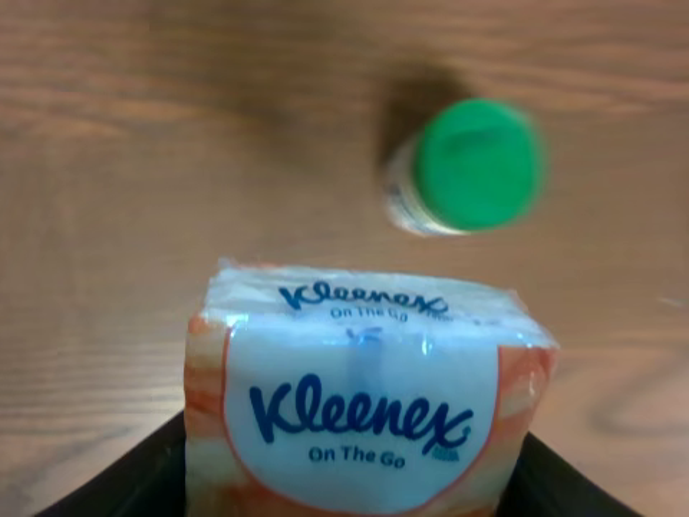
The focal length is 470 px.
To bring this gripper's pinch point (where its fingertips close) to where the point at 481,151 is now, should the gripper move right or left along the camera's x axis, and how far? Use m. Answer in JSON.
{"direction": "right", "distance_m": 0.071}

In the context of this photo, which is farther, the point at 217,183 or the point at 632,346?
the point at 632,346

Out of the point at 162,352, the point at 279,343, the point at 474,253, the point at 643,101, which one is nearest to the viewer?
the point at 279,343

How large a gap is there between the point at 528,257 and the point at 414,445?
0.290 meters

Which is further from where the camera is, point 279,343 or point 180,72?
point 180,72

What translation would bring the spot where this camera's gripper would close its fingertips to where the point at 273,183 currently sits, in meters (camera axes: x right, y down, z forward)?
(-0.043, -0.082, 0.202)

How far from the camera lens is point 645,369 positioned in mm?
343

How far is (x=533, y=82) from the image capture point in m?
0.329

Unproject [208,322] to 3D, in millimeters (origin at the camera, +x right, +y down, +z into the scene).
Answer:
(-18, 8, 61)

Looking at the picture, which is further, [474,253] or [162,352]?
[474,253]

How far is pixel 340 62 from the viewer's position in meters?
0.305

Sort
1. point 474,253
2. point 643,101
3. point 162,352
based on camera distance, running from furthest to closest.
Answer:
point 643,101 → point 474,253 → point 162,352

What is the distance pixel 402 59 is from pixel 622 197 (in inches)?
7.39

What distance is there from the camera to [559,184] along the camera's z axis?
0.331m

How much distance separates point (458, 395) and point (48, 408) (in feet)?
0.966

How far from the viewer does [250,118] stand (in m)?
0.294

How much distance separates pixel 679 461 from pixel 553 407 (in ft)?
0.374

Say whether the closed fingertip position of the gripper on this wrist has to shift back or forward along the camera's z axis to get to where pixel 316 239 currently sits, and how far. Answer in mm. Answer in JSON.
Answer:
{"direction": "forward", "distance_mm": 206}

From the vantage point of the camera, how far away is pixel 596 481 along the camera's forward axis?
337mm

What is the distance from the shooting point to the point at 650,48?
34.5 centimetres

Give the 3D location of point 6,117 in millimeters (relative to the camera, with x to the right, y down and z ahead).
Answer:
(-200, -83, 269)

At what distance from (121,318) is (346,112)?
19.2cm

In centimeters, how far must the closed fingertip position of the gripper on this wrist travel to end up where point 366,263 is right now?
21.5

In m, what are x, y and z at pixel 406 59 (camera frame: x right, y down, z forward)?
(0.042, -0.133, 0.313)

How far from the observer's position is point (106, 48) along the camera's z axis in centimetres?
27.9

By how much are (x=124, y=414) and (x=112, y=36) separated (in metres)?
0.231

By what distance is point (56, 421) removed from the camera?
0.899 feet
